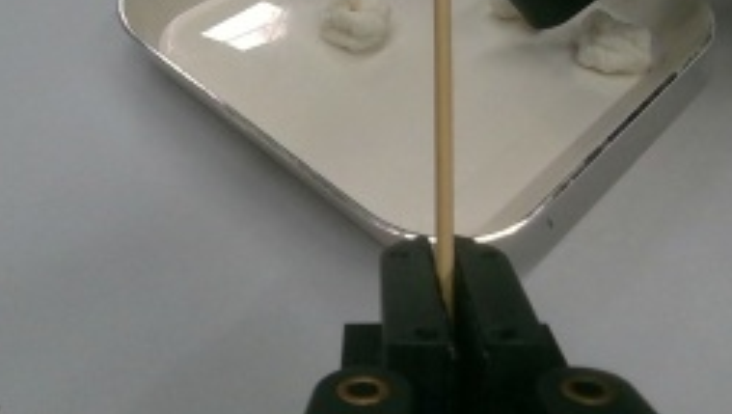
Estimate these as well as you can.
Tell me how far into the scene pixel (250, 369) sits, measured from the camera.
Roughly 14.2 cm.
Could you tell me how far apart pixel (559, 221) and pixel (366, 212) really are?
They're about 5.9 cm apart.
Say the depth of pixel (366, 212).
Close to 14.9 cm.
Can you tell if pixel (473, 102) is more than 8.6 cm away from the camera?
Yes
